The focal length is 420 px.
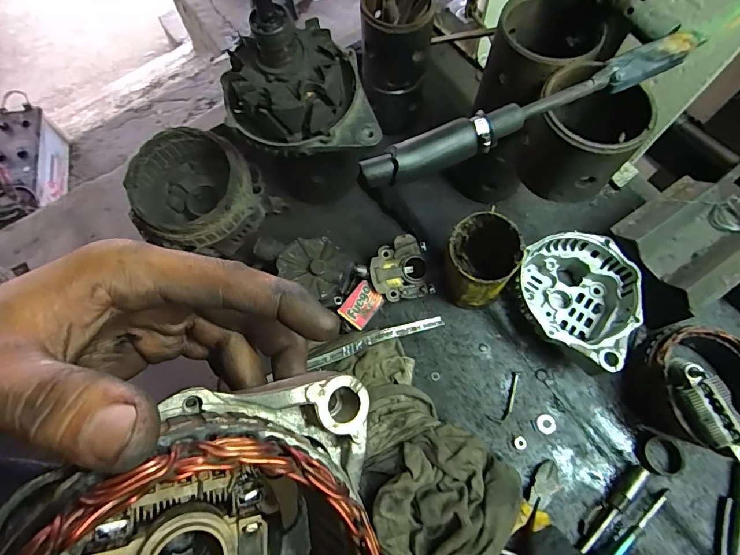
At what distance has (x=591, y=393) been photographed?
1.566ft

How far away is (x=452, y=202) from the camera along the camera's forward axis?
1.837ft

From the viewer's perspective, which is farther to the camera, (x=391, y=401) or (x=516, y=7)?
(x=391, y=401)

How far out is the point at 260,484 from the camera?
191 mm

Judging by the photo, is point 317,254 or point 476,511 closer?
point 476,511

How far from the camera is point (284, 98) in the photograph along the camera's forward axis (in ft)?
1.258

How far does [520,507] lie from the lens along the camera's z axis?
1.383ft

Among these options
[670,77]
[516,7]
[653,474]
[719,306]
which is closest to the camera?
[516,7]

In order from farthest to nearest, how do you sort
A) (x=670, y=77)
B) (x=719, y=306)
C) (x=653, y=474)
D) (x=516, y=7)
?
(x=670, y=77), (x=719, y=306), (x=653, y=474), (x=516, y=7)

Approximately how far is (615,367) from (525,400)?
0.108 m

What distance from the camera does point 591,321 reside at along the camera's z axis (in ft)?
1.627

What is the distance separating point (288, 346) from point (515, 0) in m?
0.367

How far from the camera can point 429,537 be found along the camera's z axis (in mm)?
411

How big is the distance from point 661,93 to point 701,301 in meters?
0.345

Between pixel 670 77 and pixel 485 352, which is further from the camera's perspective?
pixel 670 77

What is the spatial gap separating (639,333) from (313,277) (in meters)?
0.389

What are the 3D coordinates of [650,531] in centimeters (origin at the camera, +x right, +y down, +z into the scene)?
(29.0, 26.3, 43.7)

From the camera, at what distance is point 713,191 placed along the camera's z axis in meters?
0.449

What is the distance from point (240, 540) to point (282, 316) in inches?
4.05

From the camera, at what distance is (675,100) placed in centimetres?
59.2

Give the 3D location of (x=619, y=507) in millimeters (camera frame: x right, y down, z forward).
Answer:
(252, 232, 426)

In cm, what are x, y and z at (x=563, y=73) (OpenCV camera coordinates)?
(15.9, -16.8, 34.6)

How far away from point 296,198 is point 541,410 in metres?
0.396
